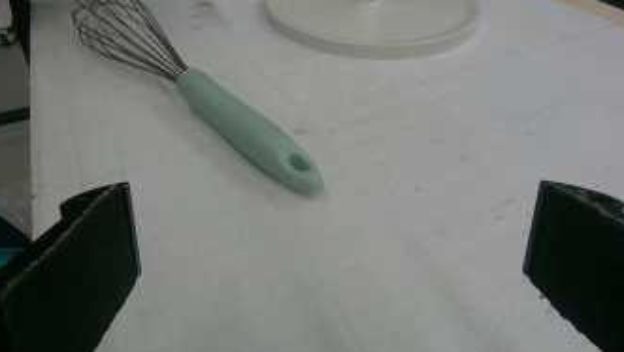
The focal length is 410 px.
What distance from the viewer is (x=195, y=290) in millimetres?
184

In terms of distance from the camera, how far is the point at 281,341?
0.555 feet

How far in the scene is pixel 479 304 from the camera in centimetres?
18.5

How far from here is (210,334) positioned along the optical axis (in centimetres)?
17.0

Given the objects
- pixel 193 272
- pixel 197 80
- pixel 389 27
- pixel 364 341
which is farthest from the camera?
pixel 389 27

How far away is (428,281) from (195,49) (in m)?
0.274

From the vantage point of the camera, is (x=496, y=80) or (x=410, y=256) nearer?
(x=410, y=256)

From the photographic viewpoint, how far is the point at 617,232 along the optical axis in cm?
7.3

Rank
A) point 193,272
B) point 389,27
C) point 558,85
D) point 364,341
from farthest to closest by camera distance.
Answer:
point 389,27
point 558,85
point 193,272
point 364,341

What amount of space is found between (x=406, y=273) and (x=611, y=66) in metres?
0.277

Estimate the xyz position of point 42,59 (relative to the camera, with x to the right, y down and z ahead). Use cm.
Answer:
(-23.2, -10.1, 33.7)

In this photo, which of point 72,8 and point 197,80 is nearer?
point 197,80

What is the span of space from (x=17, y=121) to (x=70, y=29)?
116.7 centimetres

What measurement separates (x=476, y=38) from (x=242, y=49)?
20.8cm

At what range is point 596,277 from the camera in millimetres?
79

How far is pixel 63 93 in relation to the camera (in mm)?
300

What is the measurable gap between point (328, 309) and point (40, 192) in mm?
177

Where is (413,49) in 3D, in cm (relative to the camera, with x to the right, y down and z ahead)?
(8.3, -10.4, 34.3)

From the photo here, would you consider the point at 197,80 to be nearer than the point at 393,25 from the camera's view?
Yes

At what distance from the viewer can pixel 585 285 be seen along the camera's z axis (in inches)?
3.19

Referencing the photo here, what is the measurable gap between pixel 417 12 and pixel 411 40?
5.9 centimetres

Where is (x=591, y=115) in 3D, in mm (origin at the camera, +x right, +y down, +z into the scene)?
(190, -41, 292)

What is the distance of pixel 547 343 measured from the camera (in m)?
0.173
